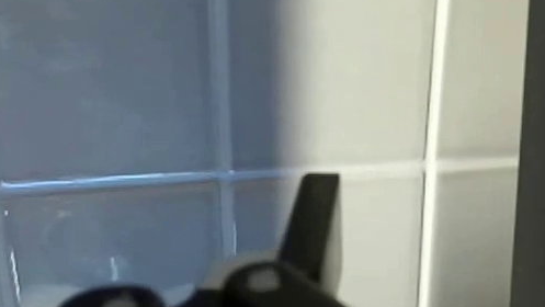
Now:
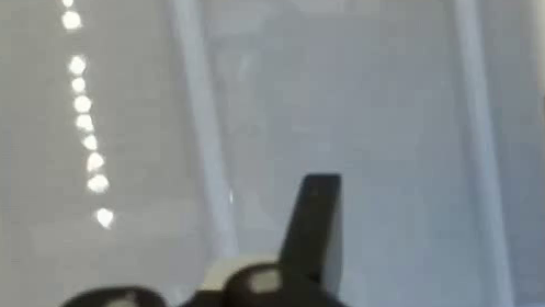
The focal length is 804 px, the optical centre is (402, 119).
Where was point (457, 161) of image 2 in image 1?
[194, 47]
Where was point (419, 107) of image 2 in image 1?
out of view
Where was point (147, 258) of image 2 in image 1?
out of view
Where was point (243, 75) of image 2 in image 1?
out of view
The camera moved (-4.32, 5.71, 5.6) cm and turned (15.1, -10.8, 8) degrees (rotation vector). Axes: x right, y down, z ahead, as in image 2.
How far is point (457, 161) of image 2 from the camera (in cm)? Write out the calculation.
Match in image 1: (194, 47)
Lens distortion: small
Corrected for the turn = (194, 47) rotated by (-15.1, 10.8, -8) degrees = (355, 278)
Disparity in y = 278 - 161 = 117 px
Pixels from centre = 278 - 119 = 159 px
Depth = (focal length * move down - pixels from centre * move ahead) / disparity = (804 * 5.71 - 159 * 5.6) / 117 = (4590.84 - 890.4) / 117 = 3700.44 / 117 = 31.6 cm
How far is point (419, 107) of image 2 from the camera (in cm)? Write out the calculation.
Match in image 1: out of view, so can't triangulate
Depth ~ 31.3 cm
